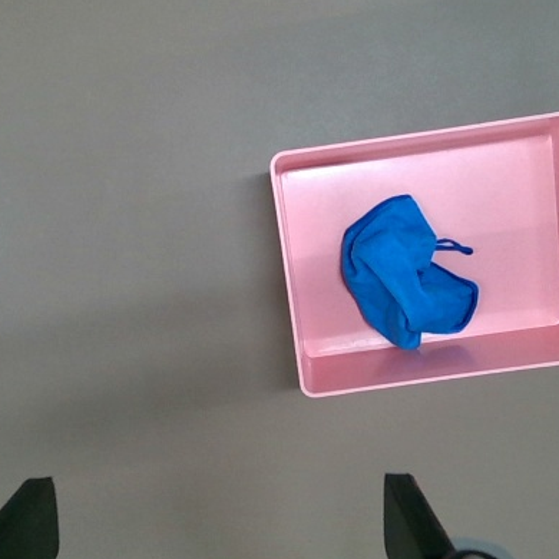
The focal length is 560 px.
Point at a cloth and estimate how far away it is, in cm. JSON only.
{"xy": [407, 295], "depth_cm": 56.4}
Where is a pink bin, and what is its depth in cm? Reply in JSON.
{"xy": [519, 188], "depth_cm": 61.0}
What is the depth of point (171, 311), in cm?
64.2
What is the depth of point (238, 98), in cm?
60.3
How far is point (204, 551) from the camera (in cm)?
69.0
